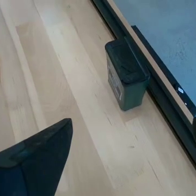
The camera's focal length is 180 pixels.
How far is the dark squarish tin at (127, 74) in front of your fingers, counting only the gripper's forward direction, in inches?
3.2
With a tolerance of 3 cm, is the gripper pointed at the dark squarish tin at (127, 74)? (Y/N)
Y
